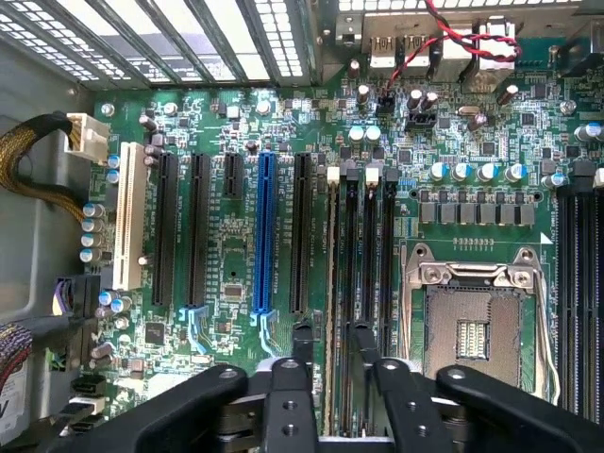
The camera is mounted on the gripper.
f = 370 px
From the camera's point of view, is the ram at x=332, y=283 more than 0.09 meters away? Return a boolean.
True
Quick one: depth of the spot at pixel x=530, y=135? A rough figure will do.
0.20 meters.
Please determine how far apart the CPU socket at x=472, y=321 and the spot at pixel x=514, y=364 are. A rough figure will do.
0.03 meters.
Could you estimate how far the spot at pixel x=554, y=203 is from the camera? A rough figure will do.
0.20 meters.
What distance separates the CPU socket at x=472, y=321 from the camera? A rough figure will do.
0.20 meters.
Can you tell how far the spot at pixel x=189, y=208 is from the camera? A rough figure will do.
0.22 meters.
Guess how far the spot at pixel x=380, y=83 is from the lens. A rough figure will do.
0.21 meters.
